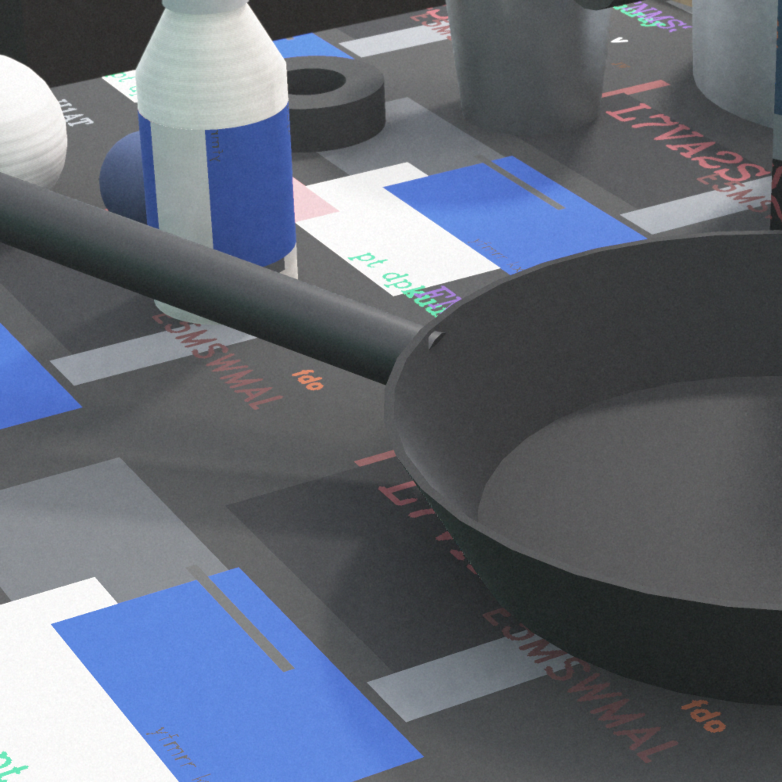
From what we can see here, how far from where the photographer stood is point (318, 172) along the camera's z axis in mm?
1042

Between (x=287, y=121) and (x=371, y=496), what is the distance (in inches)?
6.52

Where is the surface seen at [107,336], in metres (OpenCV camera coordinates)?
(-0.100, -0.019, 0.913)

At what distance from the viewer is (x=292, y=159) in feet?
3.464

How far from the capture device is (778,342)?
33.86 inches

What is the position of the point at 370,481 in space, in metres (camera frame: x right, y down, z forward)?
(-0.007, 0.028, 0.813)

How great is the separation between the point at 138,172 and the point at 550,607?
330 millimetres

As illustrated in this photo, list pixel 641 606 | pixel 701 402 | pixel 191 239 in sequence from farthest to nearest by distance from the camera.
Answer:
1. pixel 191 239
2. pixel 701 402
3. pixel 641 606

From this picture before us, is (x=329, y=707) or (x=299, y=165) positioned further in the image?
(x=299, y=165)

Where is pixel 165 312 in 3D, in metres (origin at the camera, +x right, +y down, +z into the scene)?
(-0.081, -0.028, 0.928)

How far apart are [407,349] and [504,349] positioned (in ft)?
0.154

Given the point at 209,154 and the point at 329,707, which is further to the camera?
the point at 209,154

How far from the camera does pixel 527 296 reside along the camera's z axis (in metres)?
0.839

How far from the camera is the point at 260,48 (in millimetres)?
889

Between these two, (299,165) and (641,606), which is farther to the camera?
(299,165)

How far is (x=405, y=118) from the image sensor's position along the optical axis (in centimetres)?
109.2

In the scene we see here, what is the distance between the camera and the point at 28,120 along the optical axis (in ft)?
3.185

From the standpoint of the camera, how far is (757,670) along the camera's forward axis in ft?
2.234

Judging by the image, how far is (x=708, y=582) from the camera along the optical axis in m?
0.745

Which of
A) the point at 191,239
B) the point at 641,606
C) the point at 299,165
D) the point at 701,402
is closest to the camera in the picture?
the point at 641,606

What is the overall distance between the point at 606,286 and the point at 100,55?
1727 mm

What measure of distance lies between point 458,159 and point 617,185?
0.229 ft
